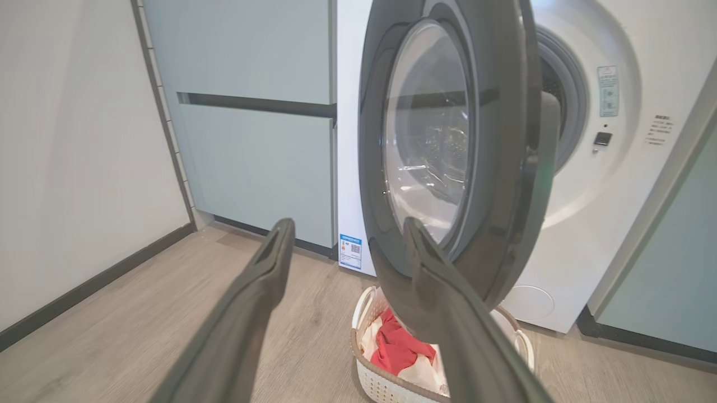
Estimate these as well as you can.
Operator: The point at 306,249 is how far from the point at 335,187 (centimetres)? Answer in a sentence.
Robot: I get 33.2 cm.
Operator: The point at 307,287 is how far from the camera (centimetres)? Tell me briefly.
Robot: Maybe 81.1 cm.
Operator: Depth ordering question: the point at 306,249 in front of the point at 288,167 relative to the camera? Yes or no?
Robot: no
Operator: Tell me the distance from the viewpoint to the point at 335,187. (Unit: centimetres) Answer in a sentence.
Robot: It's 72.5 cm away.
